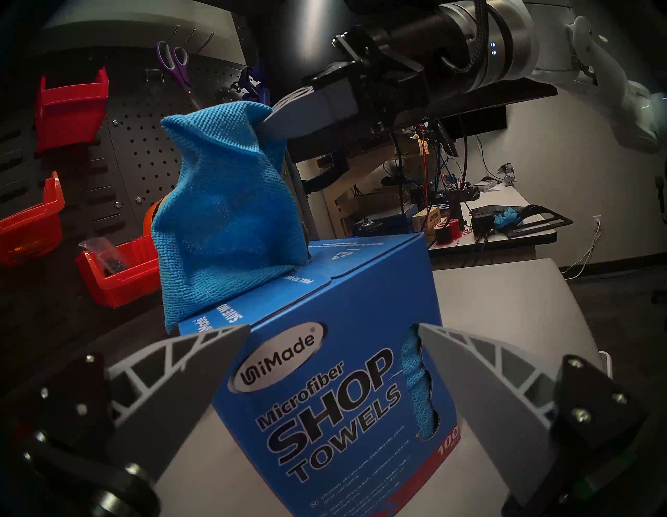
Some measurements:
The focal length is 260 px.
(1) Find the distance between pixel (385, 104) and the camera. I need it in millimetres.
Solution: Pixel (385, 104) sits about 155 millimetres away.
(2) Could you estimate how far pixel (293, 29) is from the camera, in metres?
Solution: Maybe 0.468 metres.
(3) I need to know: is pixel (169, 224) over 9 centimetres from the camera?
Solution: yes
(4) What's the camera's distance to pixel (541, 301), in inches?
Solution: About 16.9 inches from the camera.
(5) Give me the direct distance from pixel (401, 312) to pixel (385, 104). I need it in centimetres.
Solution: Roughly 14.1 centimetres in a straight line.
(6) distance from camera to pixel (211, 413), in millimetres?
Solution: It's 412 millimetres away.
